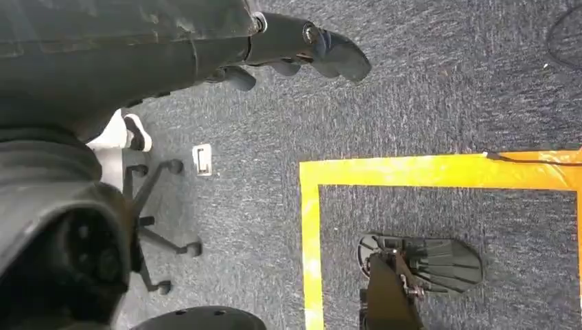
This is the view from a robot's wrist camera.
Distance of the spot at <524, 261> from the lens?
about 46.8 cm
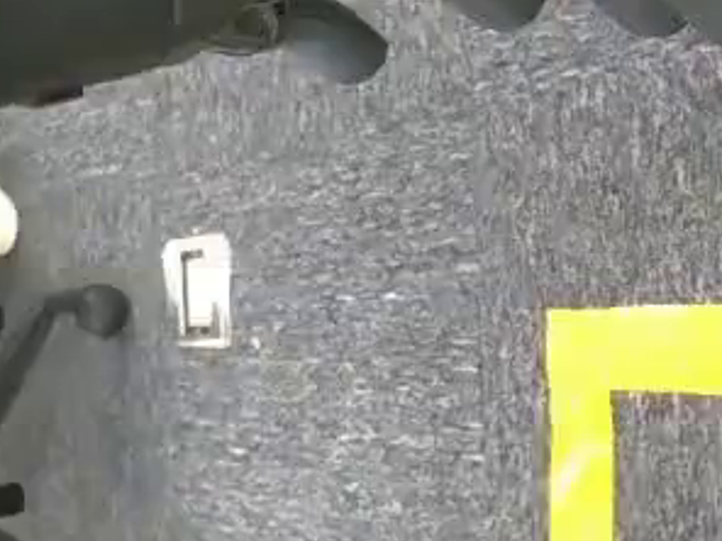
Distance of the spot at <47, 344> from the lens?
about 143.4 cm
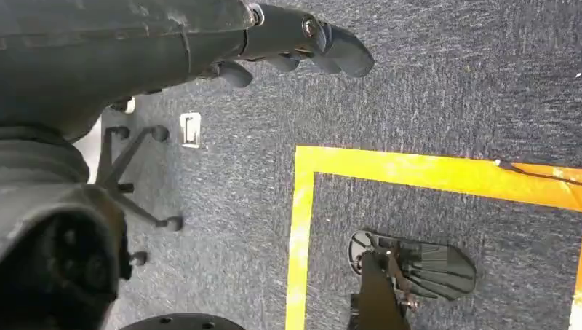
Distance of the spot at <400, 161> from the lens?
about 60.2 cm
